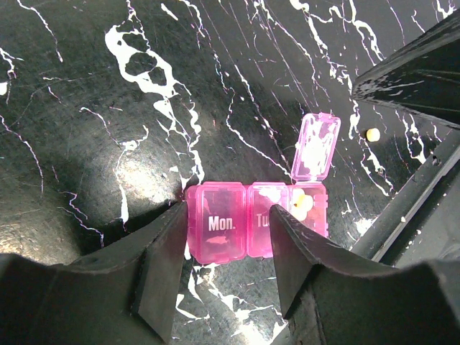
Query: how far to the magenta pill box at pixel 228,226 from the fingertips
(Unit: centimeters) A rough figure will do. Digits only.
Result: 1
